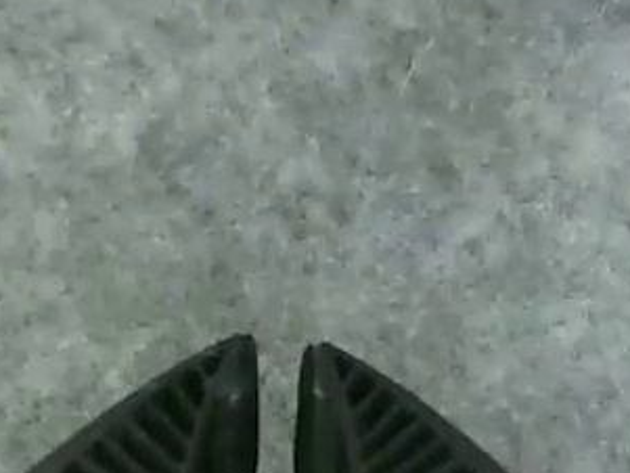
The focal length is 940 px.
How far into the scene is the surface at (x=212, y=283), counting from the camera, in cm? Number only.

13.2

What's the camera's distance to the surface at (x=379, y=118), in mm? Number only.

137

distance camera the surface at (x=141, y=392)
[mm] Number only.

112

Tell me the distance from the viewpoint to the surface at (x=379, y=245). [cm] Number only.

13.7

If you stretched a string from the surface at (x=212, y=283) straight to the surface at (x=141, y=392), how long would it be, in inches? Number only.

0.9

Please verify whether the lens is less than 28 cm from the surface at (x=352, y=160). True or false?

true

